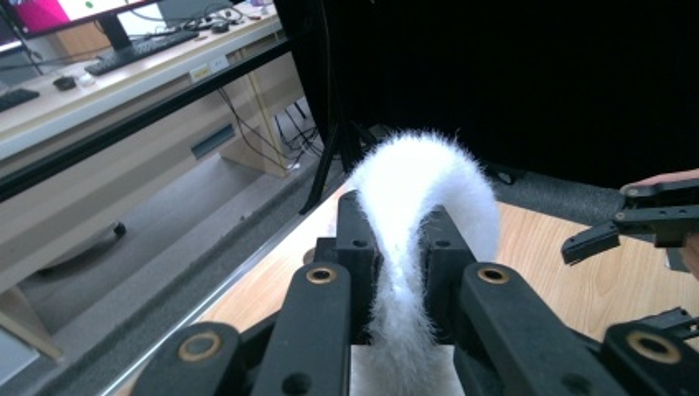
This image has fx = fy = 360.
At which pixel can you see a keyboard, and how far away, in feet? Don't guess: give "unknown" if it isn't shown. (132, 50), 4.7 ft
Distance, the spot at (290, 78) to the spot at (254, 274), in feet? 4.6 ft.
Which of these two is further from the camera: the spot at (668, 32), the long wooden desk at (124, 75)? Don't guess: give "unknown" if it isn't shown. The long wooden desk at (124, 75).
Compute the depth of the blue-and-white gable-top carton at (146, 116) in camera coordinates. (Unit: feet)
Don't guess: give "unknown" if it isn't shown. unknown
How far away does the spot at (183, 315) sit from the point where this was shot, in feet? 4.3 ft.
